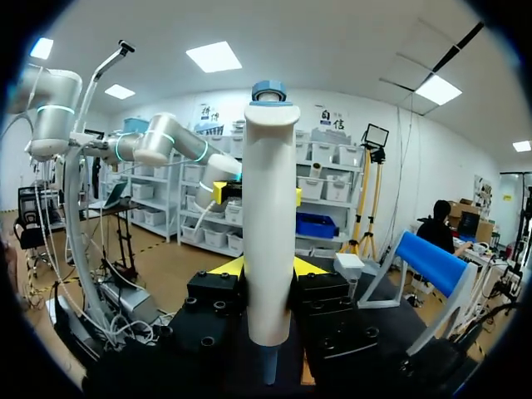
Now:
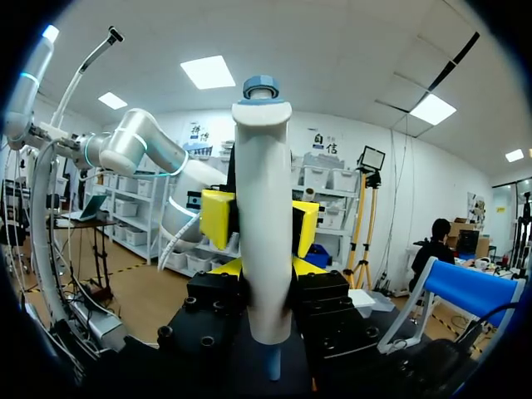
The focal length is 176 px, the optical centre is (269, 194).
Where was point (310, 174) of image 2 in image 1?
[317, 150]
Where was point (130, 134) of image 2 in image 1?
[159, 134]
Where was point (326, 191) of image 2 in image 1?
[332, 165]
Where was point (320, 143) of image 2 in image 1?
[327, 119]
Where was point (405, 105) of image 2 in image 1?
[410, 84]
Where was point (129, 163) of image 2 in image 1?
[162, 157]
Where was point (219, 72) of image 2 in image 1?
[224, 57]
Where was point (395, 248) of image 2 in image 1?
[400, 222]
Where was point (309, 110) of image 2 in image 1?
[316, 88]
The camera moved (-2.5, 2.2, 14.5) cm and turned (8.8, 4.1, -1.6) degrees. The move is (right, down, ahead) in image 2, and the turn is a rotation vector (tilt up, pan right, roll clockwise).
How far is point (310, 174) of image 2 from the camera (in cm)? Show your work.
Same point in image 1: (317, 150)
Lens distortion: small
With the camera's turn undone = (317, 150) rotated by (-8.8, -4.1, 1.6) degrees = (303, 179)
Shift in x = 303 − 310 = -7 px, too small to triangulate
Depth ≈ 188.3 cm
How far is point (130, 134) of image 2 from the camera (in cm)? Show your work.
Same point in image 1: (159, 134)
Lens distortion: too large to triangulate
Depth ≈ 33.7 cm
